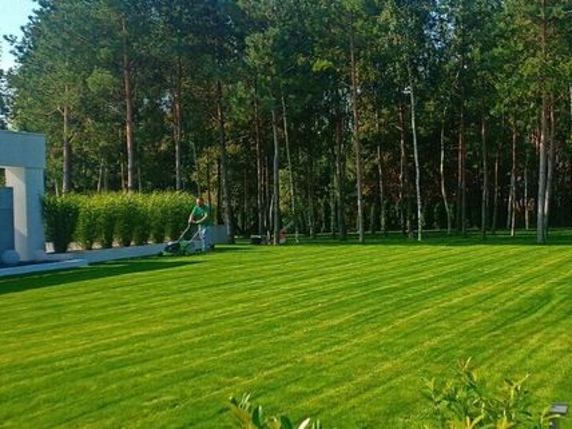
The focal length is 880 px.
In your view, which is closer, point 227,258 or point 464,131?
point 227,258

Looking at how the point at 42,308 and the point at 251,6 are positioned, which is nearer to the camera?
the point at 42,308

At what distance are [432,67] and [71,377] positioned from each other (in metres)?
31.6

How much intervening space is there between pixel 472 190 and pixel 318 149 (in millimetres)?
9647

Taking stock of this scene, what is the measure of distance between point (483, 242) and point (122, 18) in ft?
49.2

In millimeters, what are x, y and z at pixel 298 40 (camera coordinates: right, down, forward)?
(524, -6666, 34003)

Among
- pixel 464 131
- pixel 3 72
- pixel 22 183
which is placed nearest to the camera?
pixel 22 183

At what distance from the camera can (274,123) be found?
34513 millimetres

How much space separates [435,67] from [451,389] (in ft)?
113

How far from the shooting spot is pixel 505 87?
32554 millimetres

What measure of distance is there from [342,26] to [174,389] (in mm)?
26565

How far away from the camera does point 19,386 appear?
8.75 m

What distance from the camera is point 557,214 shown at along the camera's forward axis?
4772cm

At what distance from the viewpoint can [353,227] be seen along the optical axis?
46.6 meters

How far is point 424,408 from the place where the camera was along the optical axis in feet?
23.9

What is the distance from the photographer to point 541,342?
10.4 metres

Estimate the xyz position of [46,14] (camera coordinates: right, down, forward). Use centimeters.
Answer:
(-939, -791, 3589)

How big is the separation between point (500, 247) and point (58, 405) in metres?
21.5

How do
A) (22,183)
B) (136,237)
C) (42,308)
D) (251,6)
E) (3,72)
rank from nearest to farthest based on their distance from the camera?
(42,308) < (22,183) < (136,237) < (251,6) < (3,72)

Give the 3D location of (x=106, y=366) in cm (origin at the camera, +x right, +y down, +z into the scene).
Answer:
(-191, 163, 961)

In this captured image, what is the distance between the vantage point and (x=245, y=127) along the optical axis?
135ft

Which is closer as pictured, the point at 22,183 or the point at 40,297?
the point at 40,297

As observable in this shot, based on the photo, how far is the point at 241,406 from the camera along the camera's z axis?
392 cm
